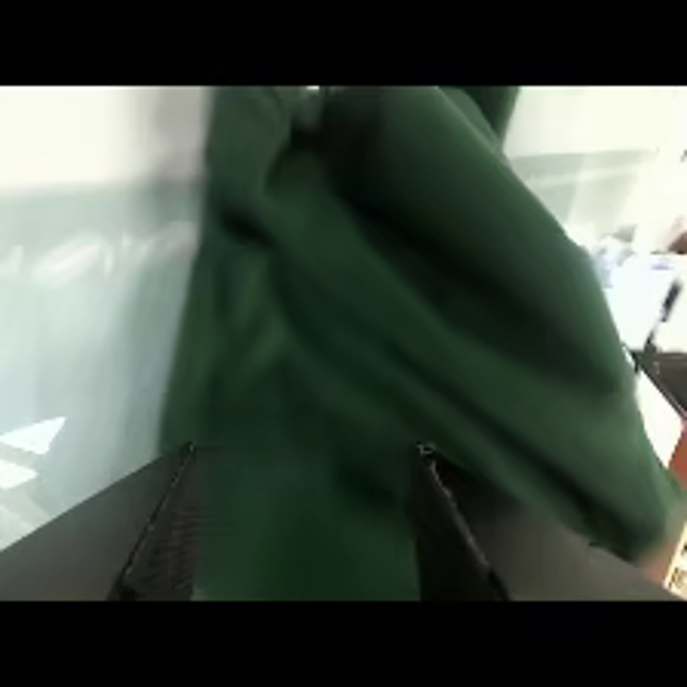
<question>Compute the norm of the vector from the surface at (x=105, y=406) to the surface at (x=87, y=228). Tell me briefly.</question>
<answer>Roughly 0.056m in a straight line.</answer>
<question>Report the depth value at the surface at (x=617, y=216). Tell me briefly.</question>
<answer>Approximately 0.637m.</answer>
<question>the depth at the surface at (x=210, y=130)? Answer in a sentence.</question>
<answer>The depth is 0.226m.</answer>
<question>quick q: the surface at (x=118, y=430) farther from cam than the surface at (x=87, y=228)? Write 1 for yes and 0 for no.</question>
<answer>1</answer>
<question>At what distance from the camera does the surface at (x=136, y=256) appear? Tell me briefly.</question>
<answer>About 0.217m from the camera.</answer>
<question>How far off is the surface at (x=210, y=130) from the surface at (x=118, y=430)? Tell me briefly.</question>
<answer>Close to 0.098m.</answer>
<question>From the camera, how far is the surface at (x=197, y=274)? Answer in a sentence.</question>
<answer>It's 0.241m away.</answer>
